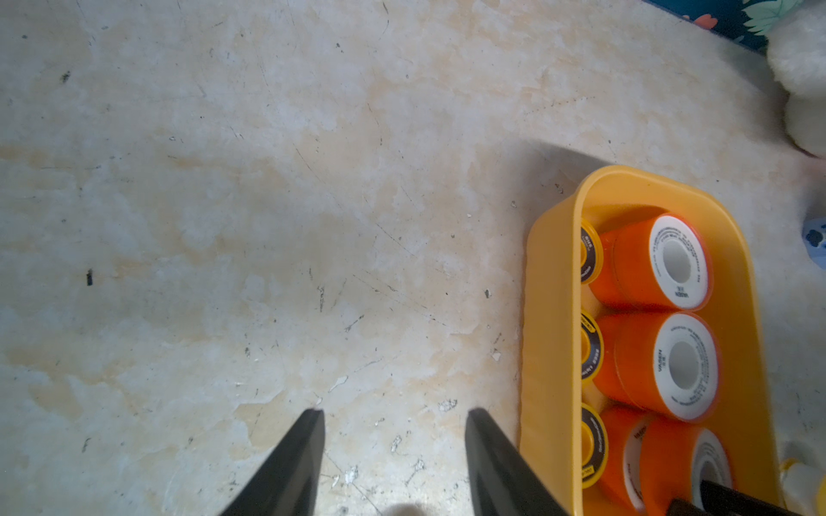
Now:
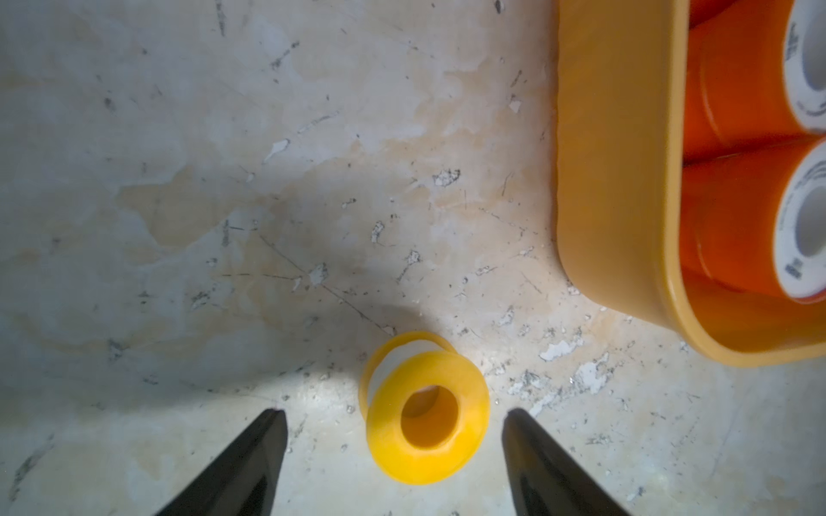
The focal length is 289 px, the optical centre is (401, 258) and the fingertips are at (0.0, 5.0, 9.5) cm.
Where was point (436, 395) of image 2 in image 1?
out of view
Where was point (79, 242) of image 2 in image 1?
[204, 441]
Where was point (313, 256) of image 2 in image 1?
[350, 460]
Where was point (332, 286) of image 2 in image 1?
[359, 484]
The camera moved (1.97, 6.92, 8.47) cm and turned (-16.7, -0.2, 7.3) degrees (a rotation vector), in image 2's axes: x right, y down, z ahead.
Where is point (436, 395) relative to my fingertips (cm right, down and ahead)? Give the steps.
In image 1: out of view, so can't triangulate
Estimated depth ≈ 13.8 cm
Right of the camera ≈ 1.7 cm
Down from the camera ≈ 6.1 cm
Offset = (right, down, depth) − fingertips = (1.7, 6.1, 13.8) − (0.0, 5.0, 9.5) = (1.7, 1.1, 4.3) cm
Between the fingers? no
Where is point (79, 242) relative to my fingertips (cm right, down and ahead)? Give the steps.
In image 1: (204, 441)
Lens distortion: small
Corrected for the turn = (204, 441) rotated by (16.7, 0.2, -7.3) degrees = (248, 358)
Parallax in x = 248 − 79 = 169 px
Pixels from centre = 248 − 401 = -153 px
Depth = (focal length × move right − pixels from centre × move ahead) ÷ parallax = (289 × 1.97 − (-153) × 8.47) ÷ 169 = (569.33 − (-1295.91)) ÷ 169 = 1865.24 ÷ 169 = 11.0 cm
Right of the camera = (x − centre x) × depth ÷ focal length = (79 − 401) × 11.0 ÷ 289 = -12.3 cm
Down from the camera = (y − centre y) × depth ÷ focal length = (242 − 258) × 11.0 ÷ 289 = -0.6 cm
Offset = (right, down, depth) − fingertips = (-12.3, -0.6, 11.0) − (0.0, 5.0, 9.5) = (-12.3, -5.6, 1.5) cm
Between the fingers? no
